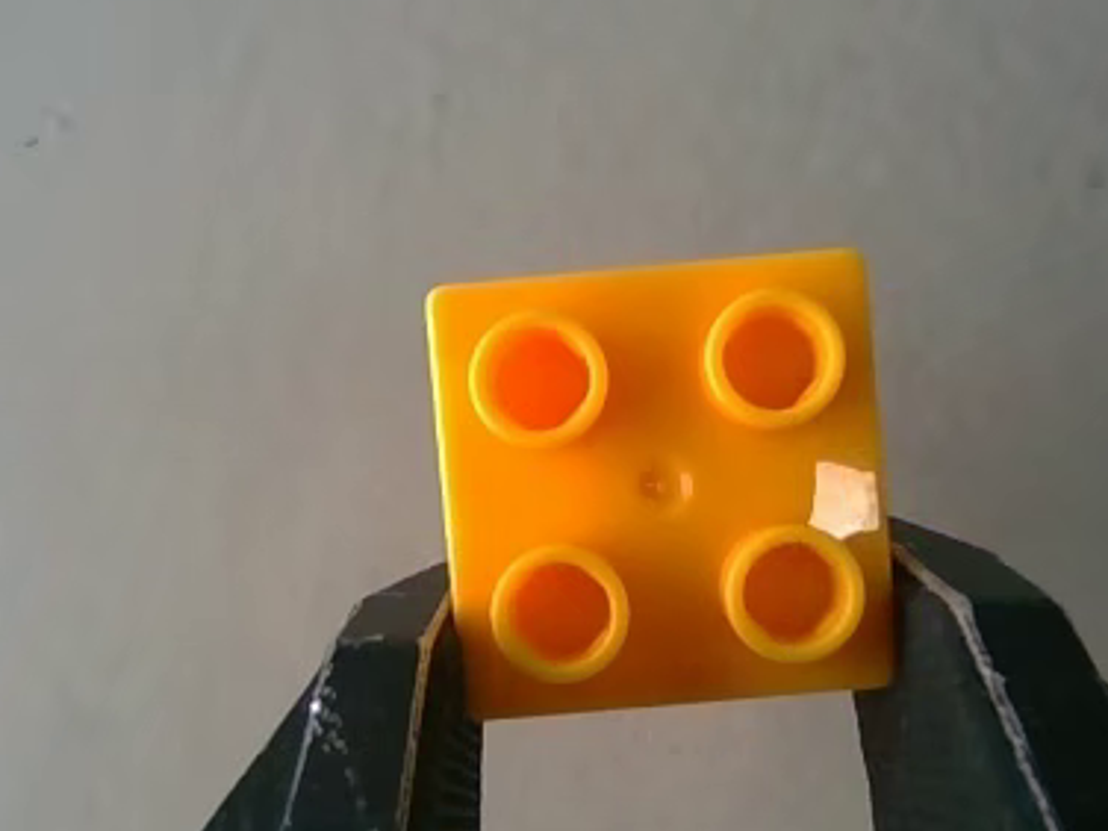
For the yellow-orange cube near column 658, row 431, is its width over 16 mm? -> yes
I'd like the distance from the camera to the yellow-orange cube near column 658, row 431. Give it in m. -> about 0.087 m
